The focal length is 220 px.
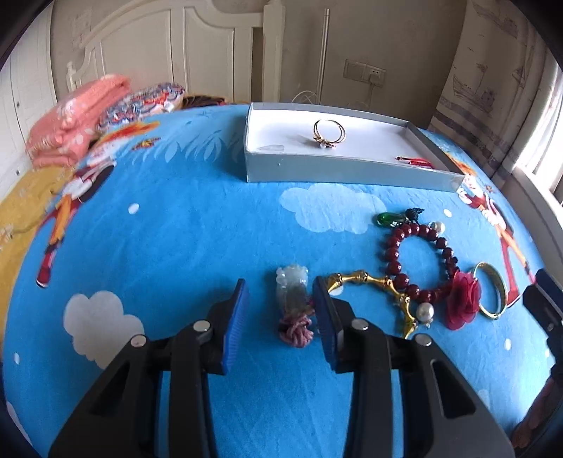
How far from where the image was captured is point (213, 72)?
2.375 ft

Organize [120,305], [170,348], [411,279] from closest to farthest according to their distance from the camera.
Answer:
[170,348]
[120,305]
[411,279]

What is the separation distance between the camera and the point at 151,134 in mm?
268

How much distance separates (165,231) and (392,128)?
15.09 inches

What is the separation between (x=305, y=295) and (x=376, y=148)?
0.249 m

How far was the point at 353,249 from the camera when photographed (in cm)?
15.9

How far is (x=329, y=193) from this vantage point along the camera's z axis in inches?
7.83

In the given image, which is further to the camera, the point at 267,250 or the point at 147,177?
the point at 147,177

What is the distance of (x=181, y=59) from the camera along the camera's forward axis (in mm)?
672

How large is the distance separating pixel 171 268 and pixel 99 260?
76 millimetres

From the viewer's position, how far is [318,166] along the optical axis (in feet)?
0.633

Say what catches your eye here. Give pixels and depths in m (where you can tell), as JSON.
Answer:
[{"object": "pink knotted cord", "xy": [296, 329]}, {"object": "gold bangle", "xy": [498, 285]}, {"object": "grey box", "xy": [334, 173], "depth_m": 0.201}, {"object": "red bead bracelet", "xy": [391, 254]}, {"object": "red flower", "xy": [465, 299]}, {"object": "pale jade pendant", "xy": [292, 285], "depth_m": 0.126}]

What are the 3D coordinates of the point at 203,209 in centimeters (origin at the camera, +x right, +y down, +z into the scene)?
(-6.6, -1.9, 17.7)

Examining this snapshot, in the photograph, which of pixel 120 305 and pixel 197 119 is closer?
pixel 120 305

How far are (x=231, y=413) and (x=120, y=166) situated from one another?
0.292m

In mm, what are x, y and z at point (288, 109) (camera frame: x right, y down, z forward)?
(12, -189, 297)

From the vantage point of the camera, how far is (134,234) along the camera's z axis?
155 millimetres

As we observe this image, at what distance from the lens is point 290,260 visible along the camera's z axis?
0.150 meters
